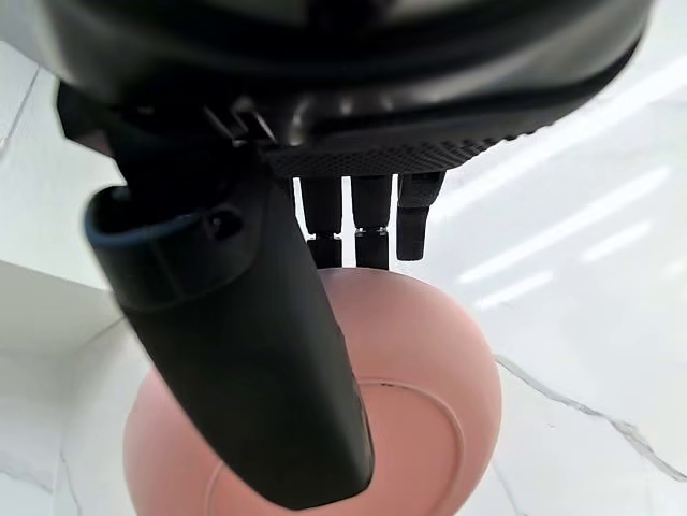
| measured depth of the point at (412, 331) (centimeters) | 10.3 |
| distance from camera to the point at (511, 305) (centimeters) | 48.0 |
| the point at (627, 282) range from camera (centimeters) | 42.4 |
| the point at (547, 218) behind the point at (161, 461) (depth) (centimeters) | 38.5 |
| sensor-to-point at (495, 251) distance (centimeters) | 52.0 |
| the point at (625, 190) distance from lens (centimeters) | 46.2 |
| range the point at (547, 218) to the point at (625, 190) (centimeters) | 10.4 |
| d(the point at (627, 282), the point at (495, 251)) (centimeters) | 16.9 |
